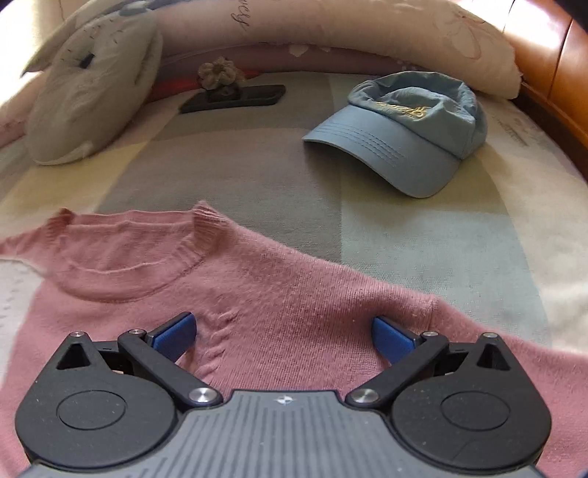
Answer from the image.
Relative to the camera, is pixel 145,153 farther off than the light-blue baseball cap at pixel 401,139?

Yes

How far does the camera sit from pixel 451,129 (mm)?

219 millimeters

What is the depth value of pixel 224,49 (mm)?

402 millimeters

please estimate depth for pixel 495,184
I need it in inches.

8.7 inches

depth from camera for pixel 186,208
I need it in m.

0.217 meters

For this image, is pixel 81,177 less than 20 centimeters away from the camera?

No

